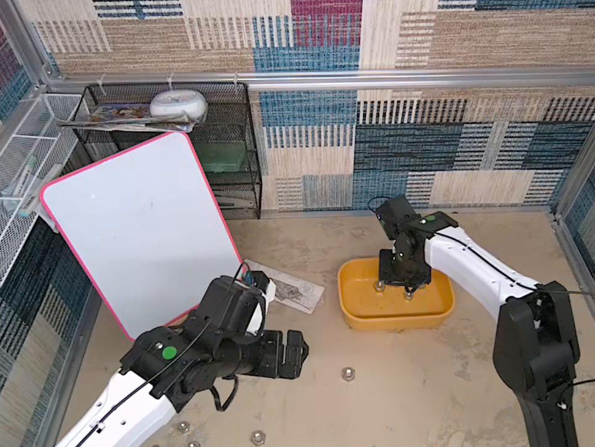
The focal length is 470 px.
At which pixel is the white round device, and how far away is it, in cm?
(165, 102), 91.5 cm
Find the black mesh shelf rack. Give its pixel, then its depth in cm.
(111, 124), 80.7 cm
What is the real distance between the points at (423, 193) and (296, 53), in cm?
50.2
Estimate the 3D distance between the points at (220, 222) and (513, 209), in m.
0.789
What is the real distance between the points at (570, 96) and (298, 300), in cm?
74.8
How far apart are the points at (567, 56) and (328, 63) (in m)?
0.485
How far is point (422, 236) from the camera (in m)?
0.723
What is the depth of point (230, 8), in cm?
85.4
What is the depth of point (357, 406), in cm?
93.0
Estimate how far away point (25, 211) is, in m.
0.755
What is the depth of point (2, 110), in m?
0.848
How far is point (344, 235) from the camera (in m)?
1.184
